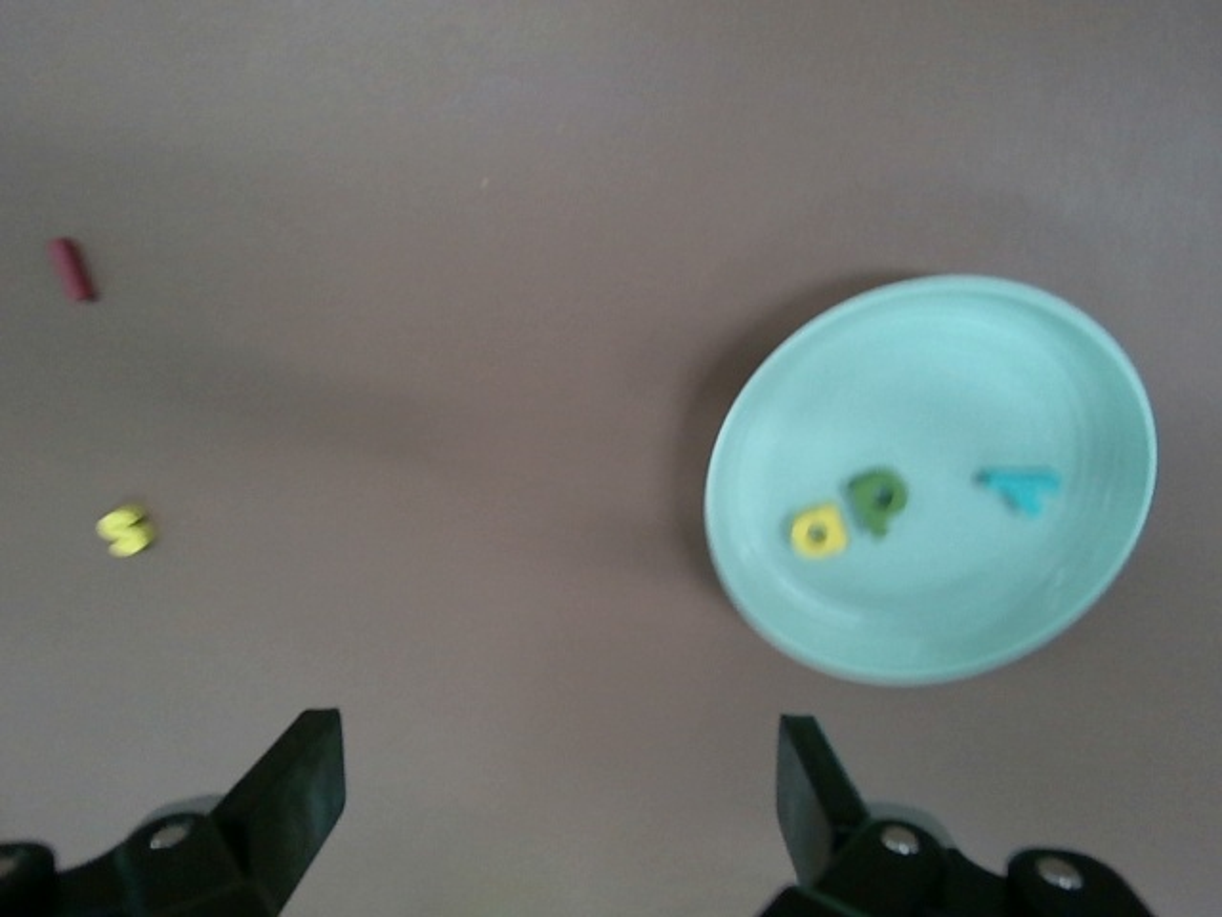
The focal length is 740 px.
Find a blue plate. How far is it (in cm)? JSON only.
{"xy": [944, 383], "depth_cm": 33.6}
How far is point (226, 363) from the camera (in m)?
0.361
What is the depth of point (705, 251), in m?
0.327
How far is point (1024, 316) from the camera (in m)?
0.313
